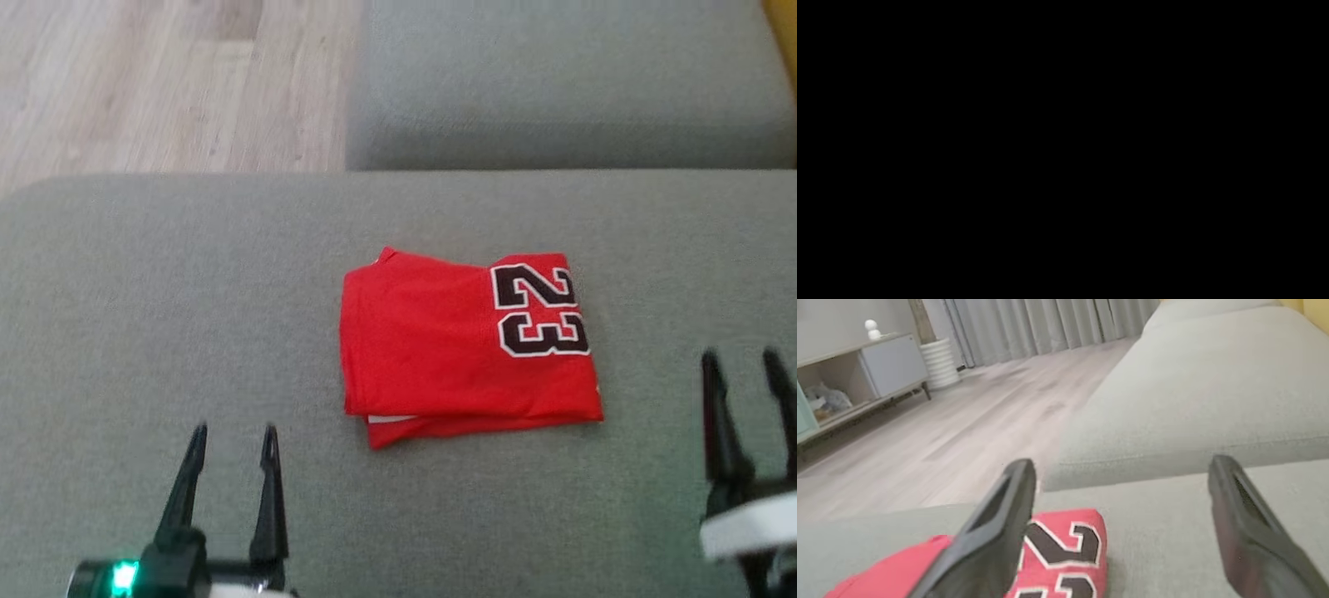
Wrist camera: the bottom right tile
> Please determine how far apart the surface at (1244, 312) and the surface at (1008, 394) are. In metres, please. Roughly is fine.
About 1.70 m
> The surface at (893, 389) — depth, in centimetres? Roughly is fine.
About 289 cm
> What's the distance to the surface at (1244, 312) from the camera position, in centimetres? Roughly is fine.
About 131 cm
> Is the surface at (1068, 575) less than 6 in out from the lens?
No
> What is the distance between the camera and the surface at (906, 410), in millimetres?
About 3099 mm
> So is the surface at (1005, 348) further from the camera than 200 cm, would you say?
Yes
